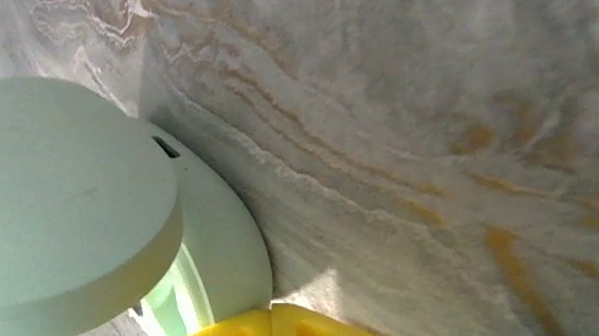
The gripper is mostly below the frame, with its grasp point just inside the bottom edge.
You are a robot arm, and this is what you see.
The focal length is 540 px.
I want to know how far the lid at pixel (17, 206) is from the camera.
7.2 centimeters.
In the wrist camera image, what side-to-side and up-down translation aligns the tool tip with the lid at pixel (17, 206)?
Move the gripper 3.5 centimeters left and 3.2 centimeters up.
